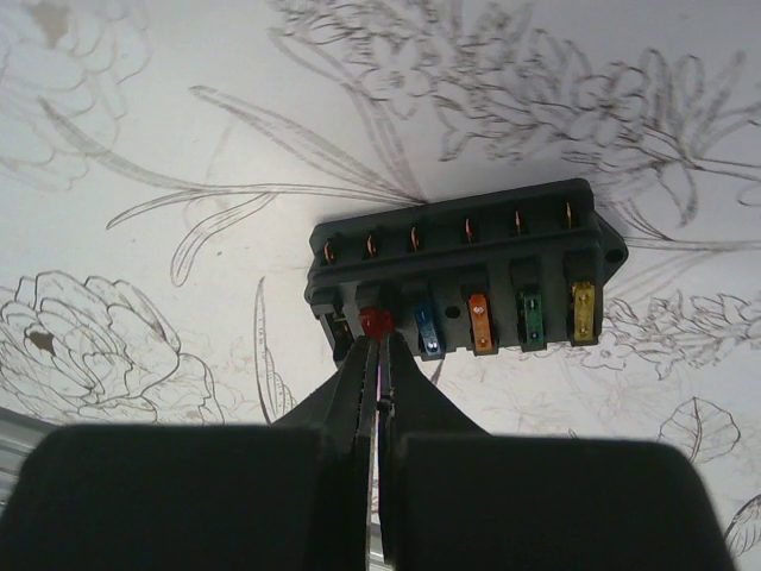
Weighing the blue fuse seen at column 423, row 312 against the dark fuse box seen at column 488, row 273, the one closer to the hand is the blue fuse.
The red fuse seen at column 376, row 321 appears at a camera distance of 5.8 in.
